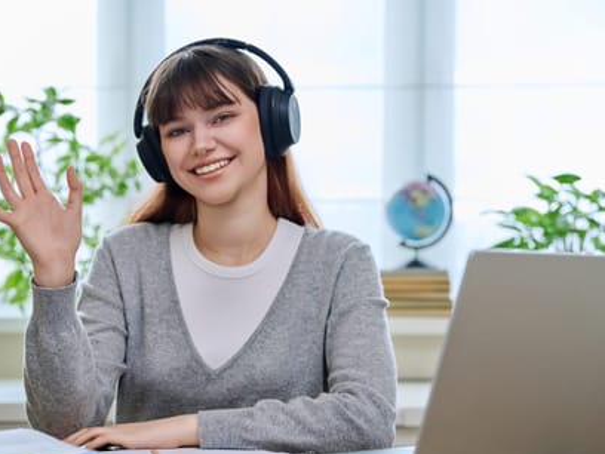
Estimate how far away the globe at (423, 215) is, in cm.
336.5
